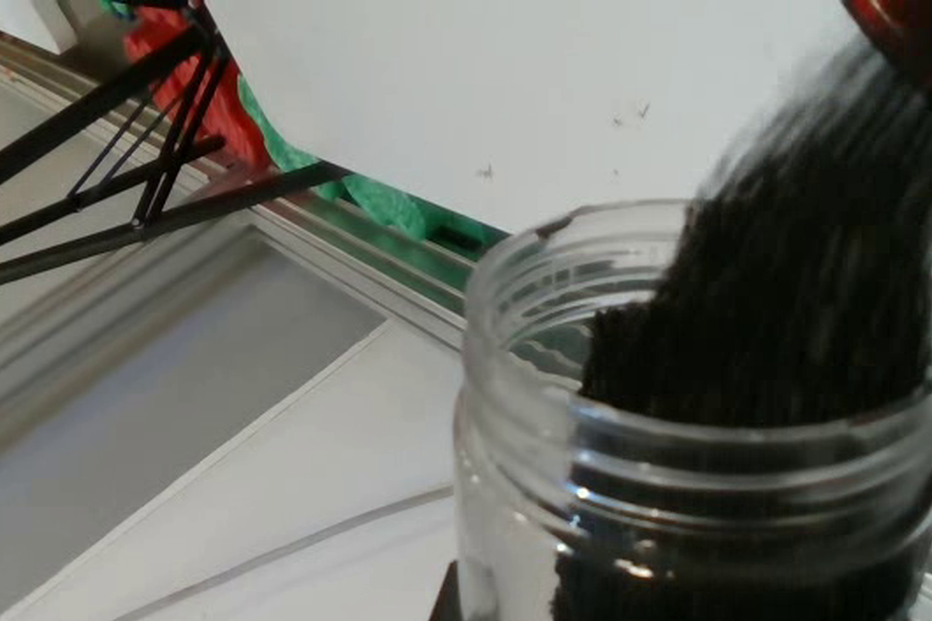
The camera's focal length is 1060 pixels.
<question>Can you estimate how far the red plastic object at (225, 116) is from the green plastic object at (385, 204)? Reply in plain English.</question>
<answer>About 28.2 cm, straight-line.</answer>
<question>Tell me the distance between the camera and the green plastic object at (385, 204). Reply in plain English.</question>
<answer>Around 87.3 cm.</answer>
